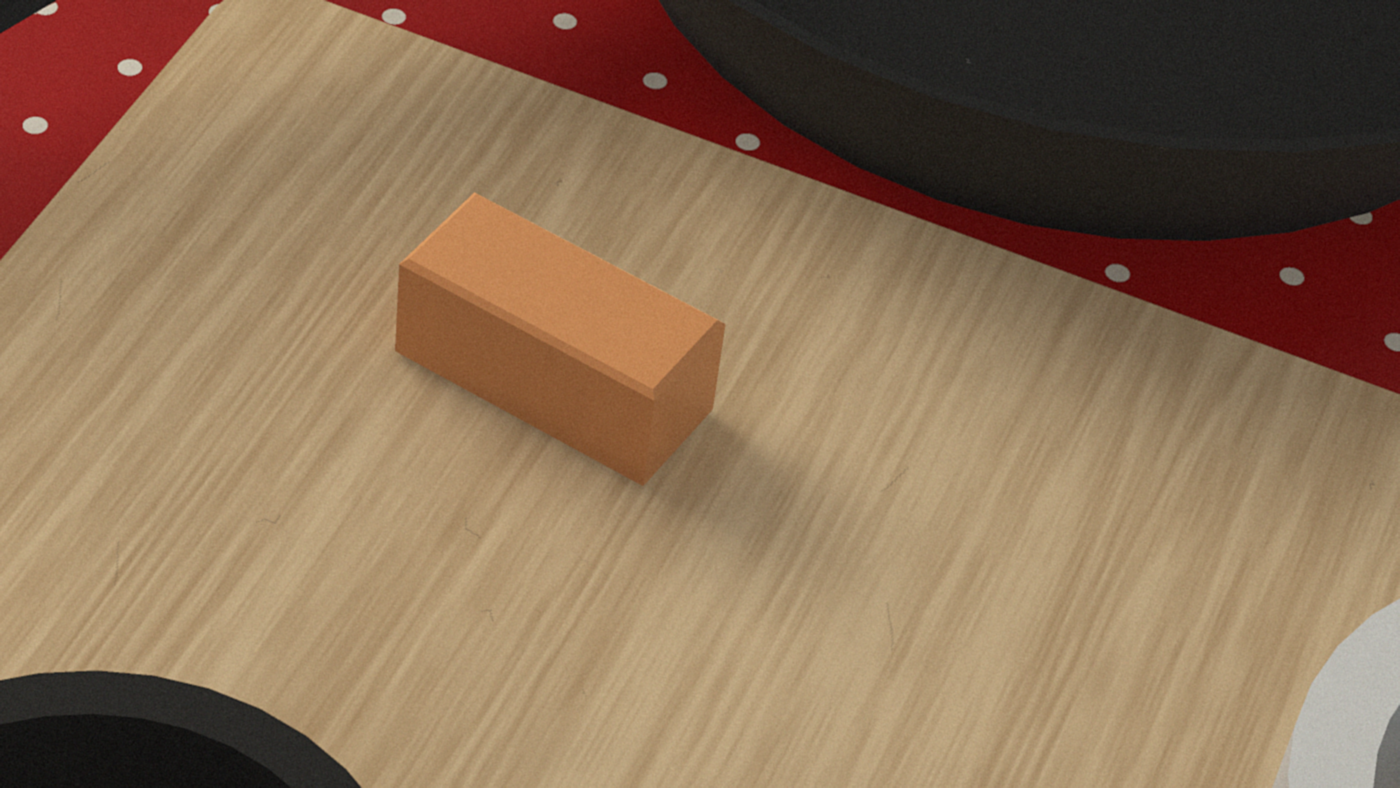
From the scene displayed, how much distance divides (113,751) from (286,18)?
0.21 metres

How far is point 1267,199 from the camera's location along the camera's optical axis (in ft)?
2.01

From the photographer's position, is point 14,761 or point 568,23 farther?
point 568,23

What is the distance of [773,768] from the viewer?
0.54m

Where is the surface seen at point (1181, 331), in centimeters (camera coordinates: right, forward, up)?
(8.6, 61.5, 1.1)

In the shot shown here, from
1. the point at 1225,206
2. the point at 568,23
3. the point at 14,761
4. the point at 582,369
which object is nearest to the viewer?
the point at 14,761

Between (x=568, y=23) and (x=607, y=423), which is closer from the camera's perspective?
(x=607, y=423)

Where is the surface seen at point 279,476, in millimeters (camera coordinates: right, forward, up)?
(-70, 571, -14)

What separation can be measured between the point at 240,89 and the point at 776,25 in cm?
10.6

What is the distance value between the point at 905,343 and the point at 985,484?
34mm

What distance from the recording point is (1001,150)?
0.60m

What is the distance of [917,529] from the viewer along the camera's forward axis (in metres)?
0.58

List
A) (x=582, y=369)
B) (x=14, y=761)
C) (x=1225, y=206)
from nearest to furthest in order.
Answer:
(x=14, y=761)
(x=582, y=369)
(x=1225, y=206)

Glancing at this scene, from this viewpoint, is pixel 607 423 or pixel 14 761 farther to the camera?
pixel 607 423

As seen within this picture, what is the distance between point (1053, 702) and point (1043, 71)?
15.0 cm

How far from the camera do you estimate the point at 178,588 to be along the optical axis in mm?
553

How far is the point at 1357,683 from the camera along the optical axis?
0.50m

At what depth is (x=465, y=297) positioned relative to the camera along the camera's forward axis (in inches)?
22.53

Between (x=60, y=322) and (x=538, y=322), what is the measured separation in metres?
0.09

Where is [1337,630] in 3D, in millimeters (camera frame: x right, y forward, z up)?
(106, 571, -39)

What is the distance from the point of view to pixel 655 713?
1.789 feet

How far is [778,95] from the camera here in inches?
24.74

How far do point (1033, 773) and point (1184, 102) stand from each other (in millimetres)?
163
